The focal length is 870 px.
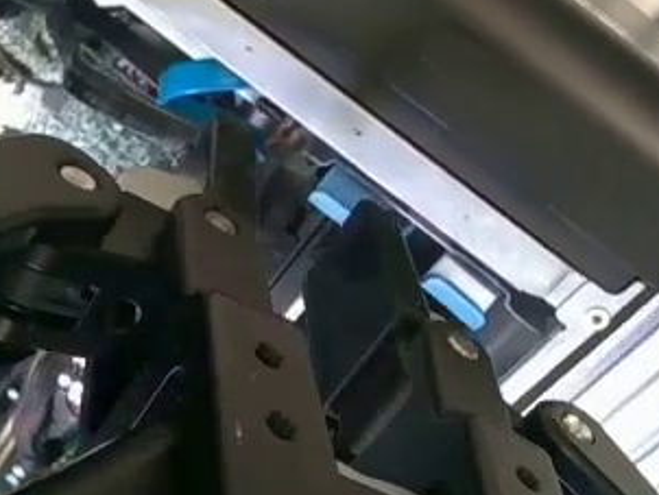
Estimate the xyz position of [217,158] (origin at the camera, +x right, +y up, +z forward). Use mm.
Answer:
(-19, 15, 148)

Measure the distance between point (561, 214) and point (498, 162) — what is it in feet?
0.052

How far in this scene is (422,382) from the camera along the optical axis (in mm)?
121

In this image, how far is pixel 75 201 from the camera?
4.29 inches

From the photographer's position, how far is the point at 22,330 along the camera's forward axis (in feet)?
0.357

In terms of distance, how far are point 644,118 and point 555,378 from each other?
0.190 ft

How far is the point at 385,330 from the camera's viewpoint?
138 mm

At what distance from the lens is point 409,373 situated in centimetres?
12.5

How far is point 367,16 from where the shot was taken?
16.5 cm

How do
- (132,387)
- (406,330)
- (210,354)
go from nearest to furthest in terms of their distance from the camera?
(210,354) → (132,387) → (406,330)

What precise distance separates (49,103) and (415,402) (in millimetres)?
290

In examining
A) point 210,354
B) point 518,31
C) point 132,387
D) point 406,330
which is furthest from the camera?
point 518,31

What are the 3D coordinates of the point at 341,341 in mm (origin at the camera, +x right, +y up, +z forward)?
(2, -16, 146)

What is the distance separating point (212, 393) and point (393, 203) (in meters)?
0.116

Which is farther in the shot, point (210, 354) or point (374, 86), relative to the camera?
point (374, 86)

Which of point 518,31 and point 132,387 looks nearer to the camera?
point 132,387

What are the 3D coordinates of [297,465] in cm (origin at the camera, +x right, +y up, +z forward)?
(-0.3, -2.0, 7.9)

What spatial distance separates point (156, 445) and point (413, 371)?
2.04 inches

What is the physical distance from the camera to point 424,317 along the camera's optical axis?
5.37 inches

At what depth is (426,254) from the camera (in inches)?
7.80

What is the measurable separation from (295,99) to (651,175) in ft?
0.229

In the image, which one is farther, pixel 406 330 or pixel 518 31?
pixel 518 31

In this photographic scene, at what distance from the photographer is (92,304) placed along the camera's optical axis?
11.2 cm
